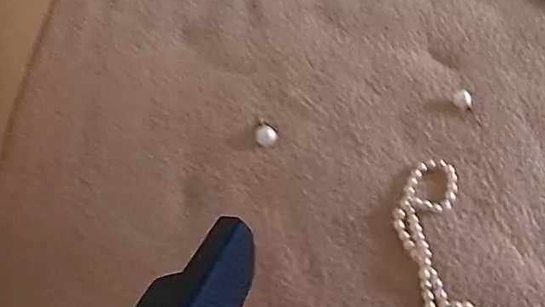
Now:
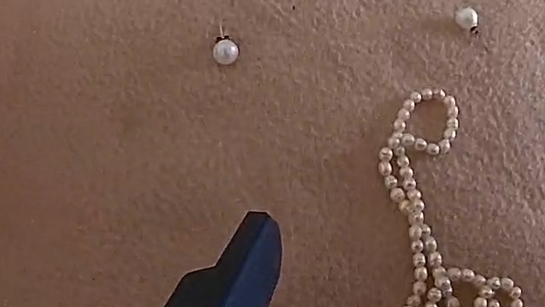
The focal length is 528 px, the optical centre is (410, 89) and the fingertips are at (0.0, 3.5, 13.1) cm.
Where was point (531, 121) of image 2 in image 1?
[518, 181]
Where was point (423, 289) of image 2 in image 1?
out of view
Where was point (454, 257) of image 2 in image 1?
[456, 293]
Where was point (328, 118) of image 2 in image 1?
[351, 187]
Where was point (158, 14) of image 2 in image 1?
[207, 104]
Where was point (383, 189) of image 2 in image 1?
[397, 241]
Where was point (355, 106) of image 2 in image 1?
[373, 176]
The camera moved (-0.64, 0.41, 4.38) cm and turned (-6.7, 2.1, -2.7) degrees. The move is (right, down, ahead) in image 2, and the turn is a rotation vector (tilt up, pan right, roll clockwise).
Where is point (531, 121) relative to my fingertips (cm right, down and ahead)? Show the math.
Same point in image 1: (518, 181)
Lens distortion: small
With the camera's turn undone = (518, 181) rotated by (6.7, -2.1, 2.7) degrees = (494, 122)
Parallax in x = 494 - 531 = -37 px
Pixels from centre = 494 - 410 = 84 px
Depth = (focal length × move right - pixels from centre × move ahead) / parallax = (528 × (-0.64) - 84 × 4.38) / (-37) = (-337.92 - 367.92) / (-37) = -705.84 / (-37) = 19.1 cm
Right of the camera = (x - centre x) × depth / focal length = (531 - 410) × 19.1 / 528 = 4.4 cm
Down from the camera = (y - centre y) × depth / focal length = (121 - 89) × 19.1 / 528 = 1.2 cm
From the fingertips = (right, down, depth) - fingertips = (4.4, 1.2, 19.1) - (0.0, 3.5, 13.1) = (4.4, -2.3, 6.0) cm
Between the fingers? no
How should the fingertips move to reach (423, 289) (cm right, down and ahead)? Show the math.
Same point in image 1: out of view, so can't triangulate
Depth by eye ≈ 15.1 cm
Right of the camera ≈ 0.4 cm
Down from the camera ≈ 6.0 cm
From the fingertips = (right, down, depth) - fingertips = (0.4, 6.0, 15.1) - (0.0, 3.5, 13.1) = (0.4, 2.5, 2.0) cm
Between the fingers? no
